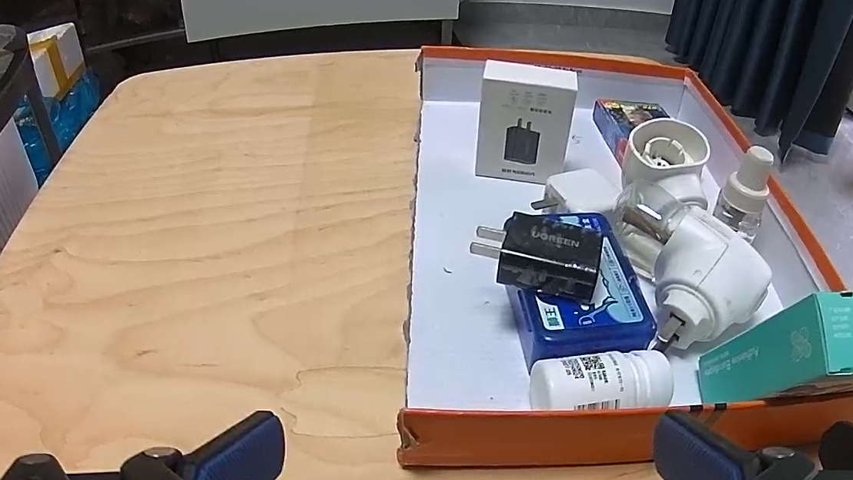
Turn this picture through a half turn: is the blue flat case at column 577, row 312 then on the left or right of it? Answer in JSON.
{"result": "left"}
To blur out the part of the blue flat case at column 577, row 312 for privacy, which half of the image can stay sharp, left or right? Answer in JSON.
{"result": "left"}
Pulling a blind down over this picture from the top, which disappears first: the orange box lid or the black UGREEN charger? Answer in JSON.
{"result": "the black UGREEN charger"}
